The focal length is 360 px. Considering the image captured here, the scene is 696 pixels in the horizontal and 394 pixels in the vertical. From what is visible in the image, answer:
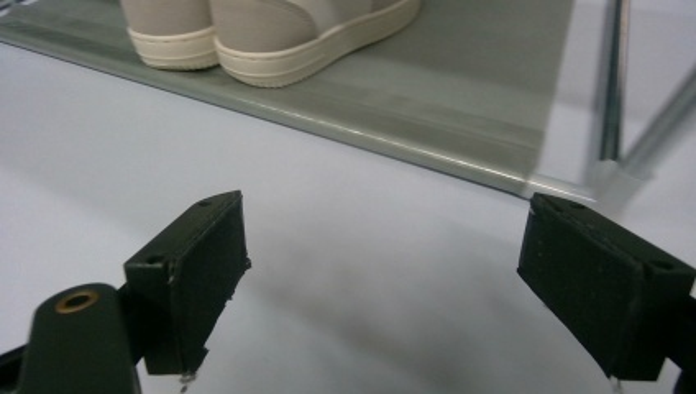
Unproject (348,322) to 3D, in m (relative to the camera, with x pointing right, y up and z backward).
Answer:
(0.000, -0.043, -0.123)

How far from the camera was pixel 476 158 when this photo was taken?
16.3cm

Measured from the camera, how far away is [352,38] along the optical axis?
0.219 m

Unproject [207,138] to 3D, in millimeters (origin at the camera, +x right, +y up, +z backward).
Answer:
(-74, 31, -189)

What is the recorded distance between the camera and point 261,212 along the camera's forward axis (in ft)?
0.512

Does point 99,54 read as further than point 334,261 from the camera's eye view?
Yes

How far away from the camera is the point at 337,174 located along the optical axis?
168 millimetres

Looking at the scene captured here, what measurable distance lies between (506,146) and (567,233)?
0.101 metres

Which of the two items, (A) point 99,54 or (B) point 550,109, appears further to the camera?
(A) point 99,54

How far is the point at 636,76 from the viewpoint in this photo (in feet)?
0.666

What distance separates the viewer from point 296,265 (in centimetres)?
13.9

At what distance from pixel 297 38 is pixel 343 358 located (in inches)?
6.21

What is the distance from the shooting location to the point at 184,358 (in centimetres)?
6.7

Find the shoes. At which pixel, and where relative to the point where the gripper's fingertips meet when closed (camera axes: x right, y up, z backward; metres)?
(271, 38), offset (-0.048, 0.088, -0.072)

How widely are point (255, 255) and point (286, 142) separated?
0.067m

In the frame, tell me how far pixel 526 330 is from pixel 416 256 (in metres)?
0.044

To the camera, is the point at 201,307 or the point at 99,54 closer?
the point at 201,307

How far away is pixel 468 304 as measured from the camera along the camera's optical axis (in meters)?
0.125
